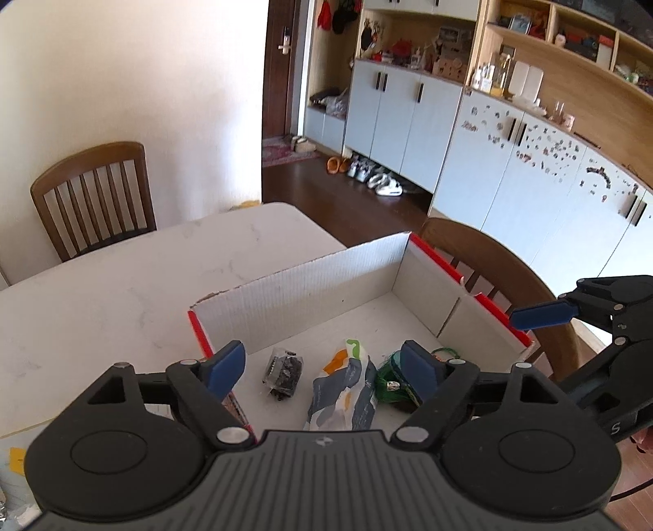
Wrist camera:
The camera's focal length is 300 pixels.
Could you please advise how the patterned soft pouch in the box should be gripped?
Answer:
Gently, without squeezing too hard
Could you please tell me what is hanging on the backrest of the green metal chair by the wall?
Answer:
The chair by the wall is actually brown with a slatted back, and nothing is hanging on it.
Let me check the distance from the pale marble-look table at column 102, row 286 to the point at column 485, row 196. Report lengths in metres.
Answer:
1.919
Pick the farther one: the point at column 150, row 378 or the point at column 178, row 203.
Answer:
point at column 178, row 203
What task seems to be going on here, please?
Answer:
Picking or placing items in an open box
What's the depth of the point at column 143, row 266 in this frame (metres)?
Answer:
0.430
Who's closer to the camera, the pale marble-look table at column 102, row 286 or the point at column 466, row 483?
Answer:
point at column 466, row 483
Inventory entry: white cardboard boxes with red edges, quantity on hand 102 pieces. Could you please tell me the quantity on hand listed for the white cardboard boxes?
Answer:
102 pieces
